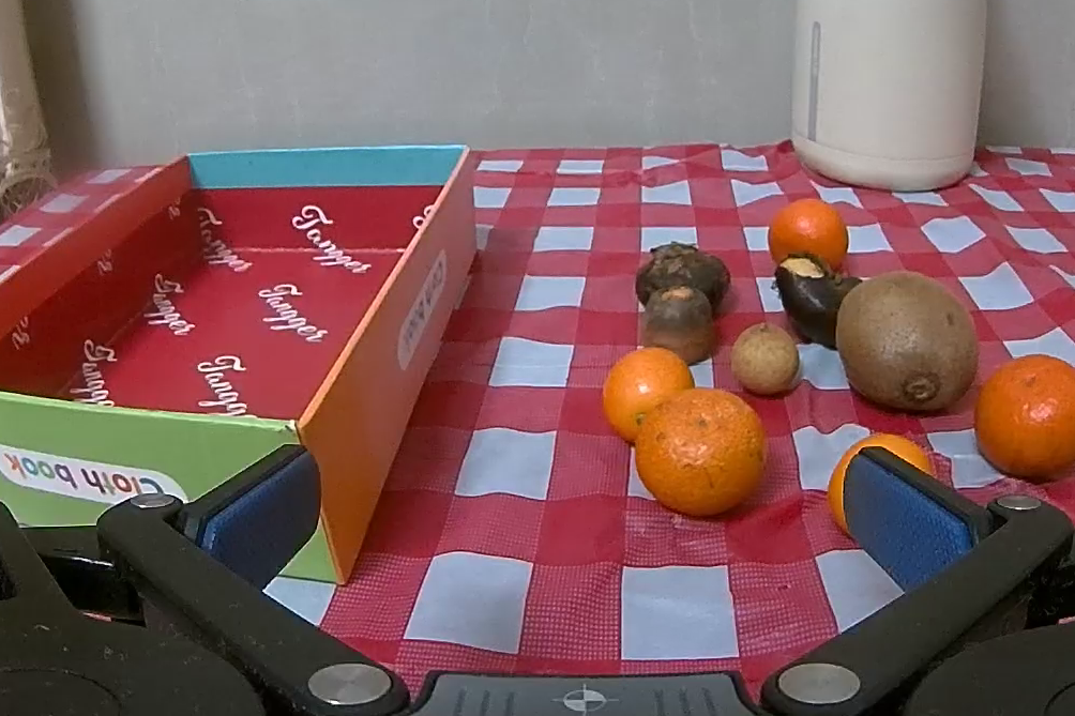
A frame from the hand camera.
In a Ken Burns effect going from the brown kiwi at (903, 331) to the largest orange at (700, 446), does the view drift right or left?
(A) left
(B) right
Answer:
A
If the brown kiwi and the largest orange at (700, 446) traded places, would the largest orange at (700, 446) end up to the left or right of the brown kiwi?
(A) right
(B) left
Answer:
A
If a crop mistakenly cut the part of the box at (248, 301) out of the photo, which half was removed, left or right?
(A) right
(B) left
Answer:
B
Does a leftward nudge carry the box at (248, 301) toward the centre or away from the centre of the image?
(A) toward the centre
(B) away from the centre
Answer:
B
